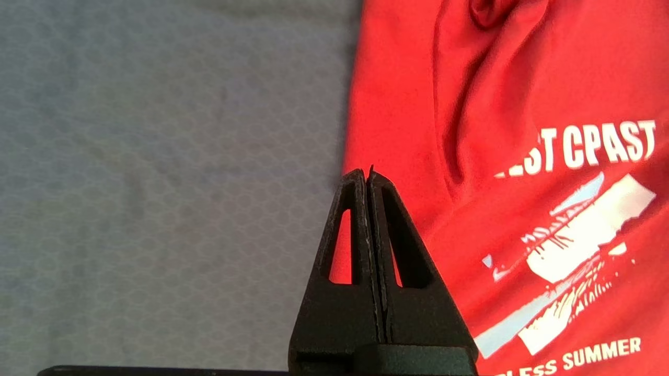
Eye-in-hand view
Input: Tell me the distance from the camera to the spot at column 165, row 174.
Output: 0.153 metres
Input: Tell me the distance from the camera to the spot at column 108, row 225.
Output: 0.149 metres
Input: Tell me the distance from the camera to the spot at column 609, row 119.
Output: 0.215 metres
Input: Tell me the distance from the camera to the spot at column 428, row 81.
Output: 0.170 metres
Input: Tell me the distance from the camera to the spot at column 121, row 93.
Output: 0.145 metres
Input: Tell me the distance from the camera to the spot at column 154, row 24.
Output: 0.145 metres
